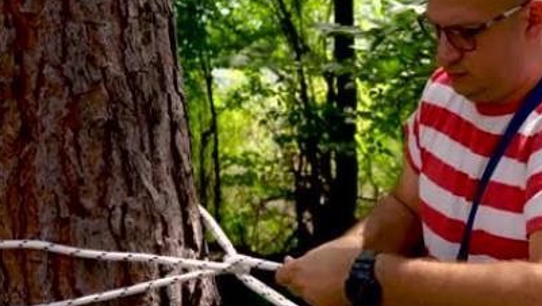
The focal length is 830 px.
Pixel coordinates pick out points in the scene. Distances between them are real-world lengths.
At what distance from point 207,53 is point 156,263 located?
13.3ft

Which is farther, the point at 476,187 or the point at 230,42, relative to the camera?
the point at 230,42

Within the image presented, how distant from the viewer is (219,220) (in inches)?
281

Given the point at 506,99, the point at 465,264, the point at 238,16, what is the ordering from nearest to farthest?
the point at 465,264
the point at 506,99
the point at 238,16

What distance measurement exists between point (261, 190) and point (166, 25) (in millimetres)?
5279

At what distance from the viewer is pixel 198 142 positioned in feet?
23.6

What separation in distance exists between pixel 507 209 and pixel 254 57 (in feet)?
12.7

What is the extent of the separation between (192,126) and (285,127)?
96 cm

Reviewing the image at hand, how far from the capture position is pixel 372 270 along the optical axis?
1.43 meters

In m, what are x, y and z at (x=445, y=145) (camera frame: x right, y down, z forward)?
(0.36, -0.02, 1.68)

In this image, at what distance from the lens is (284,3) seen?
6.54 m

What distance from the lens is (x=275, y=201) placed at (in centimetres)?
726

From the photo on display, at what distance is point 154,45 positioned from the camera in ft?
5.62

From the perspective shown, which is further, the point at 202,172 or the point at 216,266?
the point at 202,172

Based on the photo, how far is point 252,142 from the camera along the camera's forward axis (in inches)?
296

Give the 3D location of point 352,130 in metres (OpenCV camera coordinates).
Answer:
(0.58, -0.16, 5.92)

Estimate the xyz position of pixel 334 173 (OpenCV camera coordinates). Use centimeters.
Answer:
(53, 18, 693)

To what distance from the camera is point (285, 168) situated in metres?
6.98

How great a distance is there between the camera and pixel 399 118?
14.7ft

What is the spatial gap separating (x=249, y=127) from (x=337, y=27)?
12.7ft

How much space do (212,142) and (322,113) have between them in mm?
1871

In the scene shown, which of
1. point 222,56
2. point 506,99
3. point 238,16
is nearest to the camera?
point 506,99

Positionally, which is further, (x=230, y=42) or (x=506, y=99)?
(x=230, y=42)
